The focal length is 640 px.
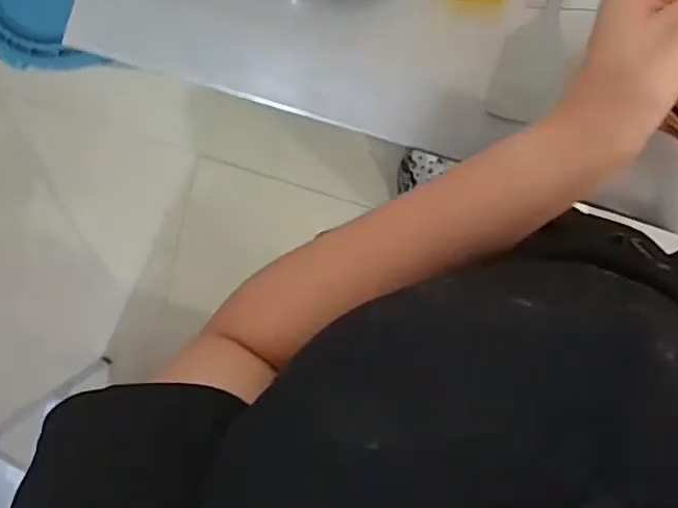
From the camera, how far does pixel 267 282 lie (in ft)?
1.05

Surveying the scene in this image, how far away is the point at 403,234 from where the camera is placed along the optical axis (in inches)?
10.93

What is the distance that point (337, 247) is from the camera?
298 mm

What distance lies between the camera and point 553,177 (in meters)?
0.25
